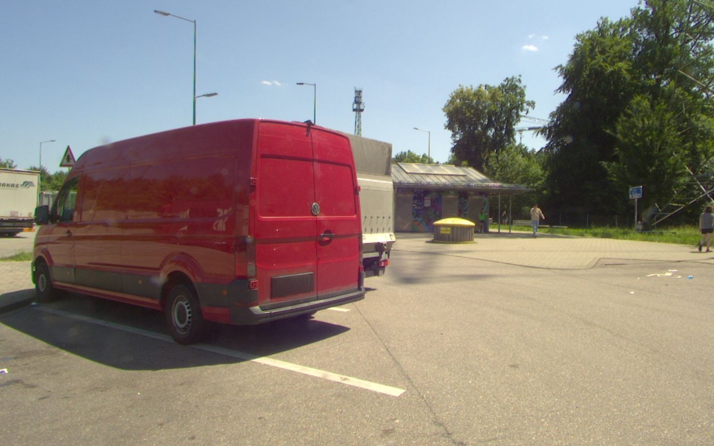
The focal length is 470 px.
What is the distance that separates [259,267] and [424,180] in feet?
79.4

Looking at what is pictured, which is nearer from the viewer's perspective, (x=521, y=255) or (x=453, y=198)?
(x=521, y=255)

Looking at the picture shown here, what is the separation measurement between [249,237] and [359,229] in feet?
5.66

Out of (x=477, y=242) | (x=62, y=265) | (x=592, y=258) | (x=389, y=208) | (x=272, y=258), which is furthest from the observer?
(x=477, y=242)

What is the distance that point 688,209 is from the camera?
4529 centimetres

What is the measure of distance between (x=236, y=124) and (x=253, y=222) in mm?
1100

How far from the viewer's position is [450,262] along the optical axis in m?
14.5

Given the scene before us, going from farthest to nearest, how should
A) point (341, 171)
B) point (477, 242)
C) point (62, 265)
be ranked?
point (477, 242), point (62, 265), point (341, 171)

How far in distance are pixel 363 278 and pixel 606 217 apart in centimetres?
4915

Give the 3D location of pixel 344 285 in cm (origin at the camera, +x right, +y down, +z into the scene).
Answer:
(-15, 76, 595)

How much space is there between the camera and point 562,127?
47108 millimetres

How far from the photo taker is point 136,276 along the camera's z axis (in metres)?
6.31

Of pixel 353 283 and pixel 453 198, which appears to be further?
pixel 453 198

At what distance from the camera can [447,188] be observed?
27.5 metres

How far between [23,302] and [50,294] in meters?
0.37

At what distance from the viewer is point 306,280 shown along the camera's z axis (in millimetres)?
5511

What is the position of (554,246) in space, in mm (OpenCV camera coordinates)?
(8416, 973, 19334)

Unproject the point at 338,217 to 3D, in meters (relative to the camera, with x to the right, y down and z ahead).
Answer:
(-0.22, -0.06, 5.89)

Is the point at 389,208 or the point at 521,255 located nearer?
the point at 389,208

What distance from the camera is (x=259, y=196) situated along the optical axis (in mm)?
5038

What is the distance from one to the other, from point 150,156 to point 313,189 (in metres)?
2.35

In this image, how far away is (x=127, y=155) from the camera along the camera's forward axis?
6807 mm

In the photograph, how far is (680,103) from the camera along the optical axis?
47.1 meters
